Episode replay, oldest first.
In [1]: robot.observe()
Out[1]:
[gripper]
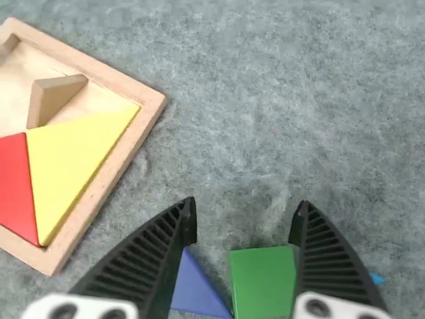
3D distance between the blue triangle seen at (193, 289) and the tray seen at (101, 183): 8 cm
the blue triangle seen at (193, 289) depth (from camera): 17 cm
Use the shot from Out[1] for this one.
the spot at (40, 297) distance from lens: 18 cm
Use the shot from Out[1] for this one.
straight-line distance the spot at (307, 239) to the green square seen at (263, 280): 7 cm
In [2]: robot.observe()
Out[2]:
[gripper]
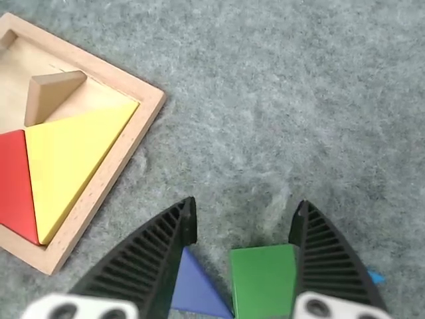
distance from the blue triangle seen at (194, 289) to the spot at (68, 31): 20 cm
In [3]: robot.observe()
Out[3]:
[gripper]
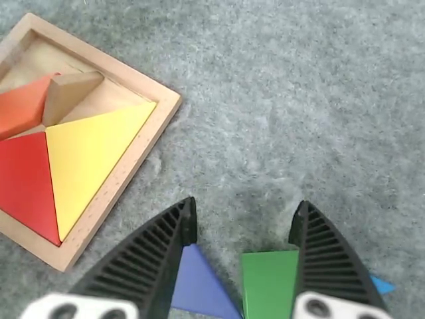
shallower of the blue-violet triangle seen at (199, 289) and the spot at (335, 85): The blue-violet triangle seen at (199, 289)
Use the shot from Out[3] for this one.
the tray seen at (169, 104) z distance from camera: 20 cm
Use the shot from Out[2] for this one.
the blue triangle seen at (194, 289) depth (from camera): 17 cm
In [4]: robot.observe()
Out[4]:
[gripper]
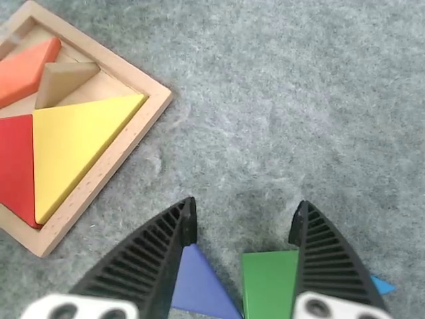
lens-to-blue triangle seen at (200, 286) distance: 17 cm
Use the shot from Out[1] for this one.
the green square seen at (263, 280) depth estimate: 17 cm
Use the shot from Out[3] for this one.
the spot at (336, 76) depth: 21 cm
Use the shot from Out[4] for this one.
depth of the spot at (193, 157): 20 cm
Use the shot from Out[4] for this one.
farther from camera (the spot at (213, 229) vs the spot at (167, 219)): The spot at (213, 229)
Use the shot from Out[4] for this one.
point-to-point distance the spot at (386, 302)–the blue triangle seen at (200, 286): 11 cm
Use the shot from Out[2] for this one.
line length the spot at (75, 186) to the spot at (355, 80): 20 cm
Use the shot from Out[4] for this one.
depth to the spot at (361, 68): 21 cm
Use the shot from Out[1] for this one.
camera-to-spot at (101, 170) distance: 19 cm
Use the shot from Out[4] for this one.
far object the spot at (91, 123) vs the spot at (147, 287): The spot at (91, 123)
